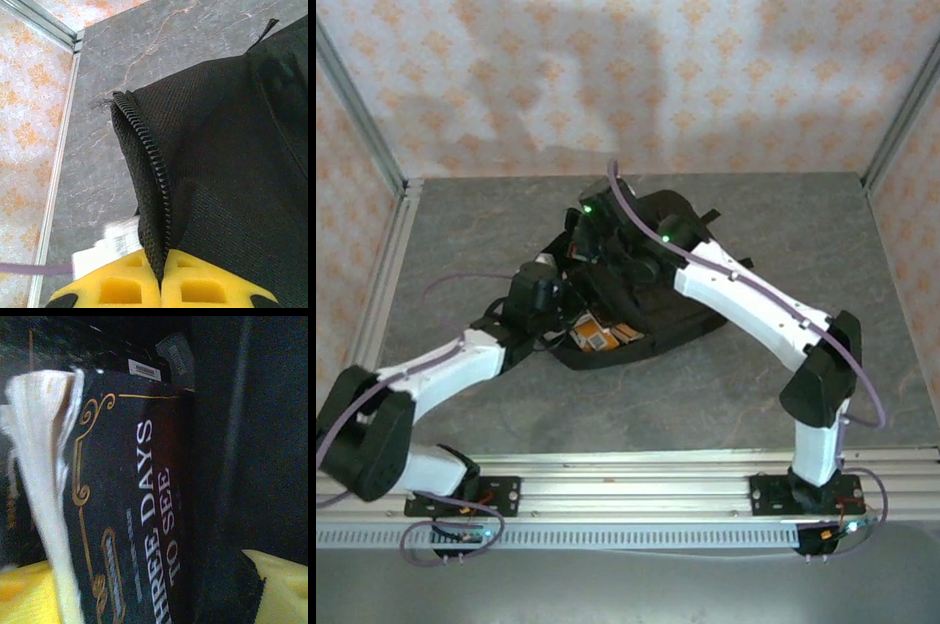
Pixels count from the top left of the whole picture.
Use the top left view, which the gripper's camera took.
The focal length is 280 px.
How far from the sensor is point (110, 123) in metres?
0.514

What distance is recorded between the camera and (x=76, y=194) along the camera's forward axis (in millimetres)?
524

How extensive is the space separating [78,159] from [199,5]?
346 mm

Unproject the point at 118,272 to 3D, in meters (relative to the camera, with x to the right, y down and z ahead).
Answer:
(-0.009, 0.032, 0.074)

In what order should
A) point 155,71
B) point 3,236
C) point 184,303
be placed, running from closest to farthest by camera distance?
point 184,303
point 155,71
point 3,236

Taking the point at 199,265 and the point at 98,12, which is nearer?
the point at 199,265

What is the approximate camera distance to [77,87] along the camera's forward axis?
0.600 m

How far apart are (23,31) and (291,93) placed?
0.587m

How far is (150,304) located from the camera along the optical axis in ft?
0.198

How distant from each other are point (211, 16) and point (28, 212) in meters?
0.528

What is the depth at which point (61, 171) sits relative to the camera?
56.6cm

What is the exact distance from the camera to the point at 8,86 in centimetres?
58.4

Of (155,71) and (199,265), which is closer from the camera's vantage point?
(199,265)

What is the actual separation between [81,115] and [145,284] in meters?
0.534

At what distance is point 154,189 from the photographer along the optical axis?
84mm

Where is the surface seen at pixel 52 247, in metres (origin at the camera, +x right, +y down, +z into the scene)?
(-0.191, 0.177, 0.528)

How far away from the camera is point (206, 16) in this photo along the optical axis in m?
0.444
